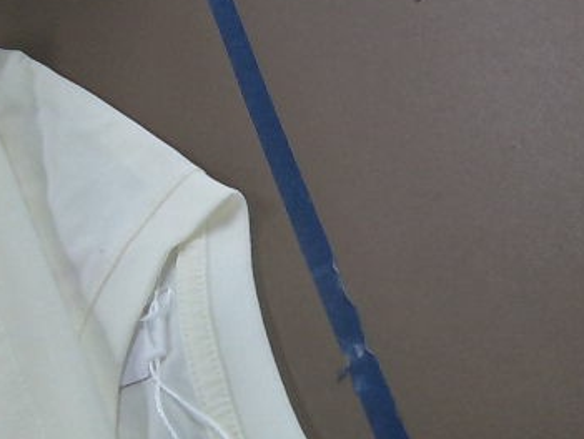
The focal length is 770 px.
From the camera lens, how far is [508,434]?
0.739ft

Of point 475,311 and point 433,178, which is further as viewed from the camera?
point 433,178

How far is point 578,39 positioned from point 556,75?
0.69 inches

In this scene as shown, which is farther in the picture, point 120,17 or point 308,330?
point 120,17

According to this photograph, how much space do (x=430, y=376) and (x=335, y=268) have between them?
5.2 cm

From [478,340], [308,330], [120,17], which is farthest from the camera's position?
[120,17]

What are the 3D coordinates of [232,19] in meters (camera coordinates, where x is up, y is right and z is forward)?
(0.084, -0.025, 0.334)

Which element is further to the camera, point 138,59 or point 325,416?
point 138,59

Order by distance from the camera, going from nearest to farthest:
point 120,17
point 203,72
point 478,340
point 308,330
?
1. point 478,340
2. point 308,330
3. point 203,72
4. point 120,17

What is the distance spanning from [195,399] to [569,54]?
0.182 meters

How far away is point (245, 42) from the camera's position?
326mm

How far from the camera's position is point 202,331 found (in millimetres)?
273

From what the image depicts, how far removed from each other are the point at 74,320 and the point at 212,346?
0.191 feet

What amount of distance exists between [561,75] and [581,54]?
0.038 feet

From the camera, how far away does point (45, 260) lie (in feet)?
1.006

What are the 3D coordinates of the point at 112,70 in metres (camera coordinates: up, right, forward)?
(0.063, -0.076, 0.342)

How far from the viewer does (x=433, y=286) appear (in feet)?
0.836

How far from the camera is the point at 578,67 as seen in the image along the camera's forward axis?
273mm

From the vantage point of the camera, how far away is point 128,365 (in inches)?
10.96

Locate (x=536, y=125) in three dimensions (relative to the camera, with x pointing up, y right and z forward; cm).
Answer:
(3.4, 8.7, 26.8)

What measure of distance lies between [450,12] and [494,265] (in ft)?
0.357

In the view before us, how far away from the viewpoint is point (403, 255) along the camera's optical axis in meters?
0.264

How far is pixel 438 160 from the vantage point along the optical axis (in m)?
0.275
